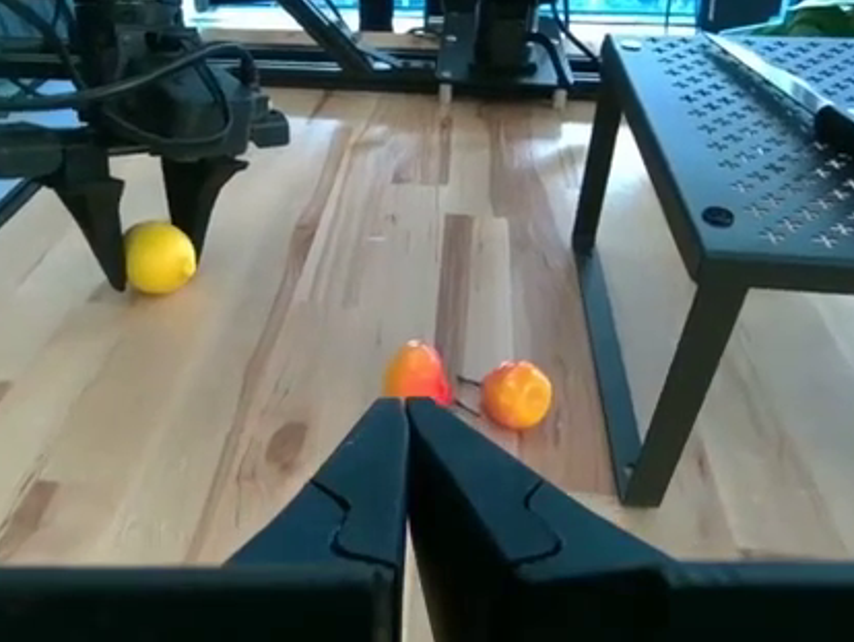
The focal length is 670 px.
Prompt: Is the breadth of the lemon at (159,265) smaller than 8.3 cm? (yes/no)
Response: Yes.

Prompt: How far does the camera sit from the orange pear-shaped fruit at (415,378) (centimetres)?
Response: 32.3 cm.

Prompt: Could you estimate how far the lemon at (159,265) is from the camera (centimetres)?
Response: 39.2 cm.

